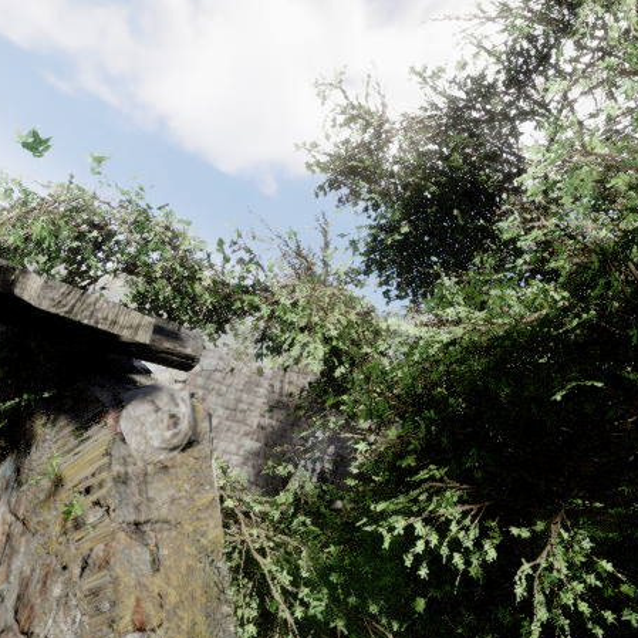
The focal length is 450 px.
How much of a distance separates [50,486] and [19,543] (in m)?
0.53

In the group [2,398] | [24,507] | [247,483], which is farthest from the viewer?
[247,483]

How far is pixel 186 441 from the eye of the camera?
2.84m

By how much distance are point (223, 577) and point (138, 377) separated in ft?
5.67

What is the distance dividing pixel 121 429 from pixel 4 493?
1.41 metres

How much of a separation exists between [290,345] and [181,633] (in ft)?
14.5

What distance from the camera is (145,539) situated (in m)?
2.42

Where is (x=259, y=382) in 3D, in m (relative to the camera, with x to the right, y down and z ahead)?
(-2.82, 3.17, 21.40)

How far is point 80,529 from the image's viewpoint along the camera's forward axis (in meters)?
2.52

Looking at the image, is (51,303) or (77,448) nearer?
(51,303)

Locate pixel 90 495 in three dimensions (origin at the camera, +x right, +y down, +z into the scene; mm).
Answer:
(-1317, 1030, 2551)

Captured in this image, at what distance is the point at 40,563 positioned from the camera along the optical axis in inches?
105

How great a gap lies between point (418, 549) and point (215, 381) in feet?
60.9

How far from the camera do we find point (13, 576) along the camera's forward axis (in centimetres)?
282

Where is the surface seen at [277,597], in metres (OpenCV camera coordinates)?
(-0.30, 2.01, 3.08)

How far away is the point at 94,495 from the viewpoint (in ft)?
8.29

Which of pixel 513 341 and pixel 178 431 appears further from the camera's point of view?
pixel 178 431

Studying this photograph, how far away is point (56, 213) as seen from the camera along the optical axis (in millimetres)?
3073

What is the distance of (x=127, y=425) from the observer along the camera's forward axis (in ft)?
9.16

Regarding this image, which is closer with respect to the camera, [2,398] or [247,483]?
[2,398]

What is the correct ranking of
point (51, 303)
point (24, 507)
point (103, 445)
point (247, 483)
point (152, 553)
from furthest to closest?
point (247, 483) > point (24, 507) > point (103, 445) > point (152, 553) > point (51, 303)

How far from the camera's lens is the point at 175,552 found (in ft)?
7.83

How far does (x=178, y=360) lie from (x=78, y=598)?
1.84 m
